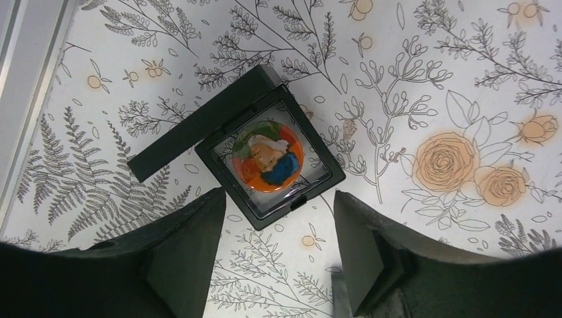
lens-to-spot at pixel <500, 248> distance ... 19.0 centimeters
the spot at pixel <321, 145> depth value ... 17.2 centimeters
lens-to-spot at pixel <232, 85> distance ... 10.5 centimeters
